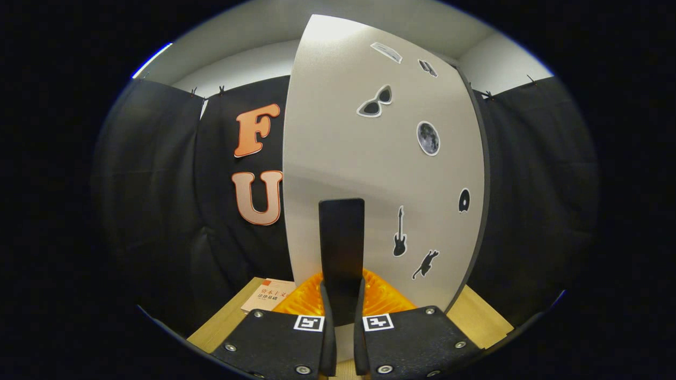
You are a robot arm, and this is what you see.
Q1. How far into the scene is the dark handle located at (341,238), counting from the camera?
A: 22 cm B: 13 cm C: 35 cm
A1. B

Q2. From this vantage point, how far off is the spot at (245,203)?
A: 81 cm B: 175 cm
A2. A

Q3. Find the distance between the book located at (267,297) and the camera.
A: 47 cm B: 89 cm C: 25 cm D: 13 cm
A3. A

Q4. Depth of the spot at (224,301) from the viewer?
A: 107 cm B: 47 cm C: 71 cm D: 161 cm
A4. C

